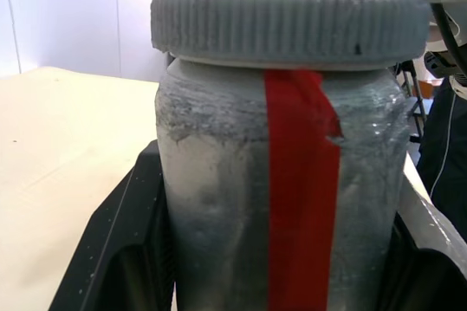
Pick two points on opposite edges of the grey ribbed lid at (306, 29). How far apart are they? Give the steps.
Physical span ≈ 5.0 cm
Edge pixels: (151, 26), (427, 32)
Apparent span = √((427 − 151)² + (32 − 26)²) = 276 px
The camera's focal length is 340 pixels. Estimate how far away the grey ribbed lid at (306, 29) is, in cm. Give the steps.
Depth = focal length × physical span / apparent span = 340 × 5.0 / 276 = 6.2 cm
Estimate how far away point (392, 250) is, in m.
0.063
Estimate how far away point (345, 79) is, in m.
0.059
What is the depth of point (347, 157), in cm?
5.7
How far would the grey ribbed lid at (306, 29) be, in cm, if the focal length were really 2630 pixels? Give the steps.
Depth = focal length × physical span / apparent span = 2630 × 5.0 / 276 = 47.6 cm
